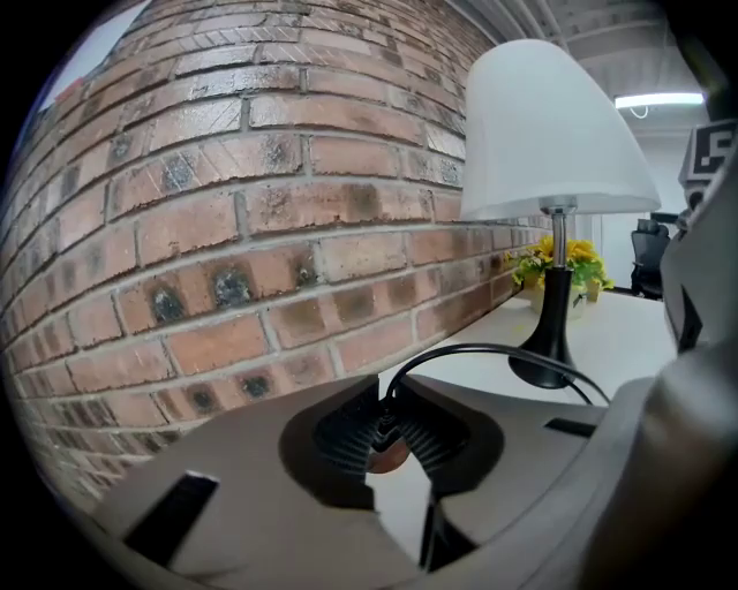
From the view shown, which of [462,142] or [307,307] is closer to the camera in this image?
[307,307]

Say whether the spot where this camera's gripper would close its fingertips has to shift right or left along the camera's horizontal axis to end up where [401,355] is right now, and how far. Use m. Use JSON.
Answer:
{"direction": "right", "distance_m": 0.023}

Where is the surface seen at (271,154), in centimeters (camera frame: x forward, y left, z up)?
(13.2, 11.0, 13.5)

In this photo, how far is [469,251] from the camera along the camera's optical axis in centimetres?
30.0

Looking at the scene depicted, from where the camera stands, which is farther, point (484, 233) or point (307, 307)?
point (484, 233)

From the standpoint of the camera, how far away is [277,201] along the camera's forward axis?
0.475 ft

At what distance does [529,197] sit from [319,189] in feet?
0.600

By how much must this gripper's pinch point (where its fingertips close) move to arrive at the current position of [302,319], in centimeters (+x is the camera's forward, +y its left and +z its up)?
(6.5, 9.1, 2.0)

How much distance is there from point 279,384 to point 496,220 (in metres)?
0.495

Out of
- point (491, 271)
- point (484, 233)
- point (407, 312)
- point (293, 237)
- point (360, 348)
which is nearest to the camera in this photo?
point (293, 237)

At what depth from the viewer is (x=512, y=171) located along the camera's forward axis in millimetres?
87

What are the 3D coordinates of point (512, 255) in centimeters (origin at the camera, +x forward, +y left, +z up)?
(34.4, -30.5, 7.8)

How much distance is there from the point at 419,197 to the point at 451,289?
15.9 cm

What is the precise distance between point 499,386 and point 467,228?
25.7 cm

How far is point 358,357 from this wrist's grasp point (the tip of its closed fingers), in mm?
117

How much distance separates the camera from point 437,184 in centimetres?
24.1

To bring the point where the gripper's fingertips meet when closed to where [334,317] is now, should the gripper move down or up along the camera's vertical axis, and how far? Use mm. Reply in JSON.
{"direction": "up", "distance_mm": 21}

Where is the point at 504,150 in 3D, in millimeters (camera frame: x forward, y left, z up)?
(89, -88, 99)

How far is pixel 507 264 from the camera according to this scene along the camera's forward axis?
387mm

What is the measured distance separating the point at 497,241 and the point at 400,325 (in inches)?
12.12

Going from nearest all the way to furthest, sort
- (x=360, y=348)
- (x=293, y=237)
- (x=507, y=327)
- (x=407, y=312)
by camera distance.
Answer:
(x=293, y=237)
(x=360, y=348)
(x=407, y=312)
(x=507, y=327)

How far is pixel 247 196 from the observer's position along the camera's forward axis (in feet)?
0.426

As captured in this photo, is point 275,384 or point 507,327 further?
point 507,327

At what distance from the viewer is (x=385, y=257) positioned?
21.5cm

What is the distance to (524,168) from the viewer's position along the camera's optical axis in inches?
3.13

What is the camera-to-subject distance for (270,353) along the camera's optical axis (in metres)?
0.161

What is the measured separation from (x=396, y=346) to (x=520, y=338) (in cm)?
21.5
